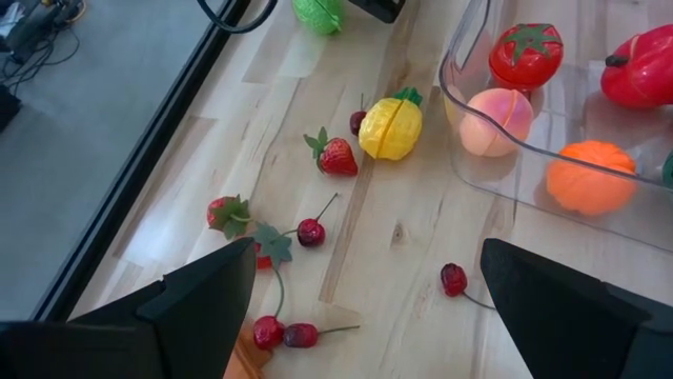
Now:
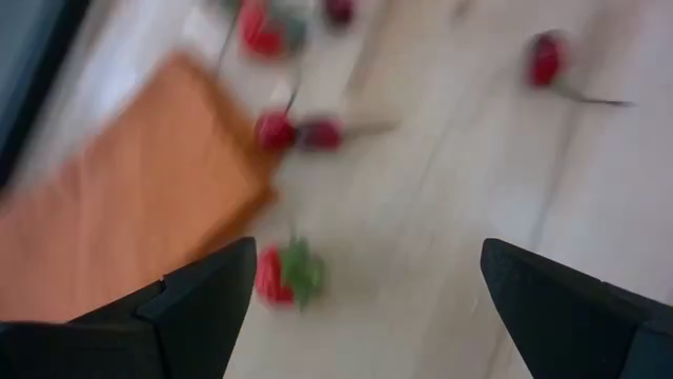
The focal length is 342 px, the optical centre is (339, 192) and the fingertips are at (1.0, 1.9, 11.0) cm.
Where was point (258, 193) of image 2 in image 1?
out of view
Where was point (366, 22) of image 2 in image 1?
[332, 245]
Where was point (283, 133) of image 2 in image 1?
[273, 334]
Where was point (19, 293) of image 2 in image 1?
out of view
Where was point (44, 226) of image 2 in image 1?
out of view
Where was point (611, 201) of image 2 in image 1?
out of view
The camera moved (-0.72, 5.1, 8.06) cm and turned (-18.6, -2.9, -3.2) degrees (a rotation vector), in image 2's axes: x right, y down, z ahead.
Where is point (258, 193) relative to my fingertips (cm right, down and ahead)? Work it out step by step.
In image 1: out of view, so can't triangulate
Estimated depth ~ 18.3 cm
Right of the camera = (x - centre x) * depth / focal length = (258 - 339) * 18.3 / 342 = -4.3 cm
Down from the camera = (y - centre y) * depth / focal length = (193 - 192) * 18.3 / 342 = 0.1 cm
Offset = (right, down, depth) - fingertips = (-4.3, 0.1, 18.3) - (1.0, 1.9, 11.0) = (-5.3, -1.8, 7.3) cm
Between the fingers? no
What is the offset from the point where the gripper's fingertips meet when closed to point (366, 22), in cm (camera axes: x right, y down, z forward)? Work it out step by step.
In image 1: (332, 245)
Lens distortion: small
Corrected for the turn = (332, 245) rotated by (18.6, 2.9, 3.2) degrees = (350, 133)
Parallax in y = 133 - 22 = 111 px
Pixels from centre = 133 - 192 = -59 px
Depth = (focal length * move down - pixels from centre * move ahead) / parallax = (342 * 5.1 - (-59) * 8.06) / 111 = (1744.2 - (-475.54)) / 111 = 2219.74 / 111 = 20.0 cm
Right of the camera = (x - centre x) * depth / focal length = (366 - 339) * 20.0 / 342 = 1.6 cm
Down from the camera = (y - centre y) * depth / focal length = (22 - 192) * 20.0 / 342 = -9.9 cm
Offset = (right, down, depth) - fingertips = (1.6, -9.9, 20.0) - (1.0, 1.9, 11.0) = (0.6, -11.8, 9.0) cm
Between the fingers? no
